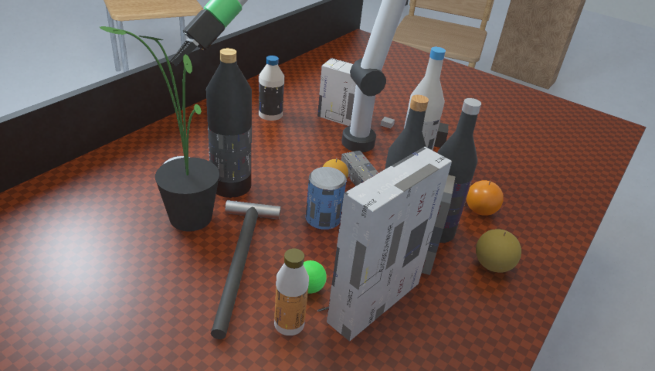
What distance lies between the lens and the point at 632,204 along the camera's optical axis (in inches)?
97.67

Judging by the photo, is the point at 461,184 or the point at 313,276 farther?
the point at 461,184

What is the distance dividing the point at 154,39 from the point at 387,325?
60.7 centimetres

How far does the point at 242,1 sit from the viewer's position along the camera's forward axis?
110.2 cm

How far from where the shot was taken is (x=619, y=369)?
1738 mm

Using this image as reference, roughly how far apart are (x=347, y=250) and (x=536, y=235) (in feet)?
1.787

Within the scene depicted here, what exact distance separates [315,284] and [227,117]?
14.29 inches

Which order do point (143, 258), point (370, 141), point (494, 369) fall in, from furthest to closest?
point (370, 141), point (143, 258), point (494, 369)

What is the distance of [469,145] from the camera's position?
98.4cm

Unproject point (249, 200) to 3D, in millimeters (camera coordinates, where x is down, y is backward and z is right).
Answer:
(32, -1156, -167)

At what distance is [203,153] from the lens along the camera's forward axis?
1.282 meters

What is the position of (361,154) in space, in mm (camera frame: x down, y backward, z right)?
(-71, -1269, 79)

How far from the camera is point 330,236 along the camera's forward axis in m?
1.087

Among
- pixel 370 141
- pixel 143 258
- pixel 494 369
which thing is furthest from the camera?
pixel 370 141

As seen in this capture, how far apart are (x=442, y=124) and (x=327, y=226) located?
48.9 centimetres

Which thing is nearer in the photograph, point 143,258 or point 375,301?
point 375,301

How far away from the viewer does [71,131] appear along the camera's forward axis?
1.183 m

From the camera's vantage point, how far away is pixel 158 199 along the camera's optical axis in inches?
44.55

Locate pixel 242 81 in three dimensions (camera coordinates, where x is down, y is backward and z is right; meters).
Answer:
(-0.197, -1.030, -0.162)

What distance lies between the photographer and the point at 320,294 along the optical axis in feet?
3.162

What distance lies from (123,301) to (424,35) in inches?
84.97

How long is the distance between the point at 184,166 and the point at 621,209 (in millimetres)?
2124

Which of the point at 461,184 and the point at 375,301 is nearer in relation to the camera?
the point at 375,301
